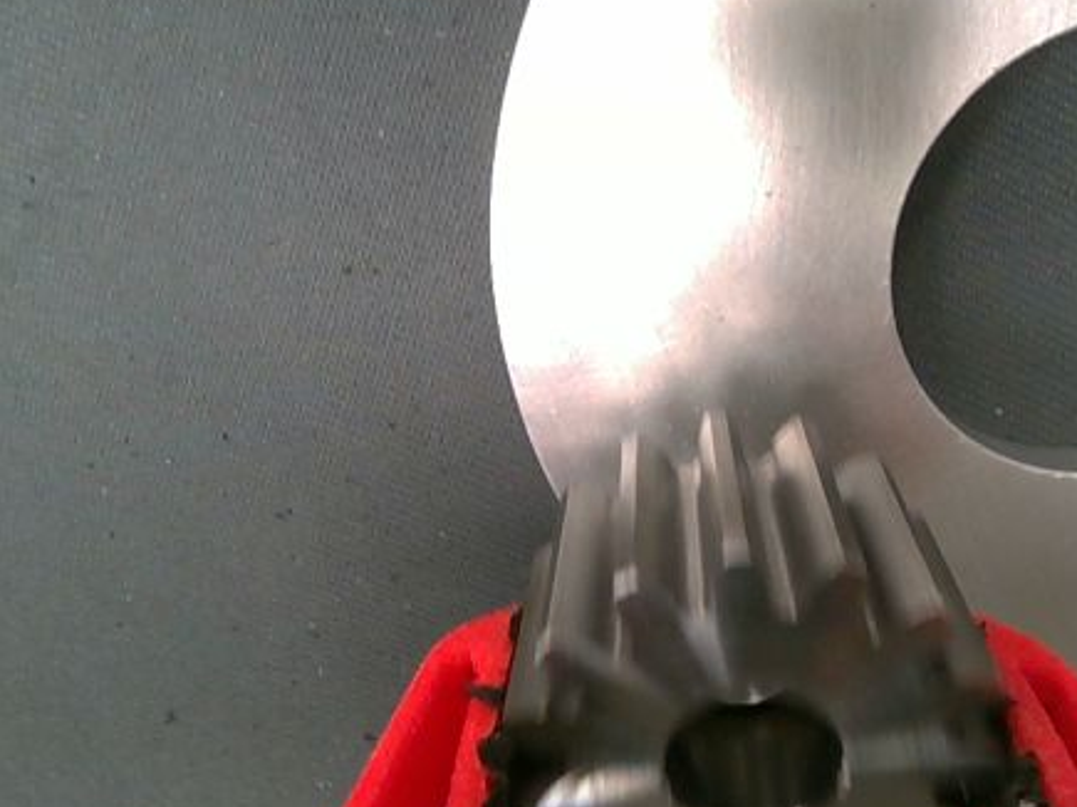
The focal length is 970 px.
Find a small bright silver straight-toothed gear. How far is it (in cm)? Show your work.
Position in the image: (753, 689)
Endpoints: (549, 766), (943, 569)
Size in pixels = √((943 - 549)² + (766 - 569)²) = 441 px
Physical size ≈ 3.6 cm
Distance = focal length × physical size / size in pixels = 970 × 3.6 / 441 = 7.9 cm
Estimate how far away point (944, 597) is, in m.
0.077
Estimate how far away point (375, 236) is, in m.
0.111
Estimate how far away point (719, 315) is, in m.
0.108
